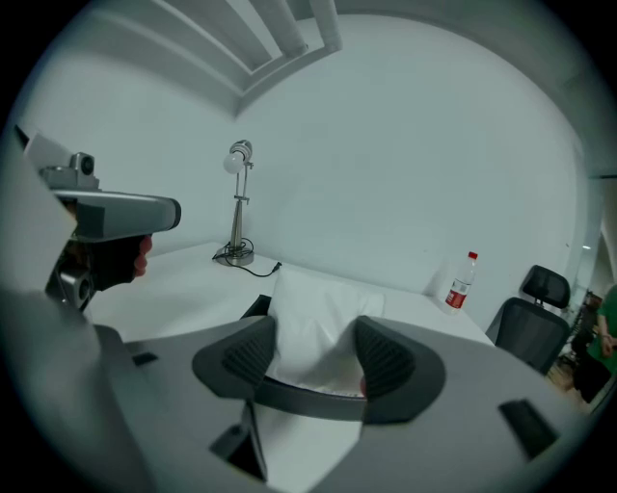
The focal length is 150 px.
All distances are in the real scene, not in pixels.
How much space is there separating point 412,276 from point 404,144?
502 millimetres

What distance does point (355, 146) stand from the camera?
47.1cm

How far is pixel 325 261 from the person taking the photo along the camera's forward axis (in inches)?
23.13

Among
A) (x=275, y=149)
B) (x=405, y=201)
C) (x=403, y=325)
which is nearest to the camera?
(x=403, y=325)

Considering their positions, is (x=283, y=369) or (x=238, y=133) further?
(x=238, y=133)

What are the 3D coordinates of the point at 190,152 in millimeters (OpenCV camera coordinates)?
(-530, -409, 464)

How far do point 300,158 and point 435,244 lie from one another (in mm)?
624

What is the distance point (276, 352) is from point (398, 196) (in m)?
0.564

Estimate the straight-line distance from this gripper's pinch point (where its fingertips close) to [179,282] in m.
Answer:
0.432

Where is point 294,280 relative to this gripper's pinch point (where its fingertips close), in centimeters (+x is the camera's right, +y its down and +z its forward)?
(-0.6, -2.6, 0.4)

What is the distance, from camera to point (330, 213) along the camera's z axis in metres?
0.547

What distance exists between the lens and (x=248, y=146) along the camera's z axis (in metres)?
0.313

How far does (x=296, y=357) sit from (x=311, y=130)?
0.687 metres

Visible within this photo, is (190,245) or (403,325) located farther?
(190,245)

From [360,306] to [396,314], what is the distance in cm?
37.7

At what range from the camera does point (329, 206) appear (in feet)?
1.782

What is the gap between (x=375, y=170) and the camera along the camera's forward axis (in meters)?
0.470

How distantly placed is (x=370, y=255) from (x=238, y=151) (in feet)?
1.764

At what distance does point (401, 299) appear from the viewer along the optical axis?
445 mm

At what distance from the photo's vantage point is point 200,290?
325mm

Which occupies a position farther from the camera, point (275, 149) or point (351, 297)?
point (275, 149)

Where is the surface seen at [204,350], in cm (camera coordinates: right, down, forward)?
(-4.2, 4.2, 4.3)

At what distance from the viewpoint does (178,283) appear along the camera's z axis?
320 millimetres

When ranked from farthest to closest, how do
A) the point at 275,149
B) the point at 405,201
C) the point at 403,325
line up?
the point at 275,149
the point at 405,201
the point at 403,325

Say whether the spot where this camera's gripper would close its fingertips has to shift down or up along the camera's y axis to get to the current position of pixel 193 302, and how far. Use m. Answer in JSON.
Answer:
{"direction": "down", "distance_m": 0.083}

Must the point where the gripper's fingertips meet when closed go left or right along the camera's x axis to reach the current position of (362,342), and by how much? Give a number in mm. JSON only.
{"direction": "right", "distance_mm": 40}

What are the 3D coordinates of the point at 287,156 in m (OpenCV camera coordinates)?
(-0.099, -0.375, 0.551)
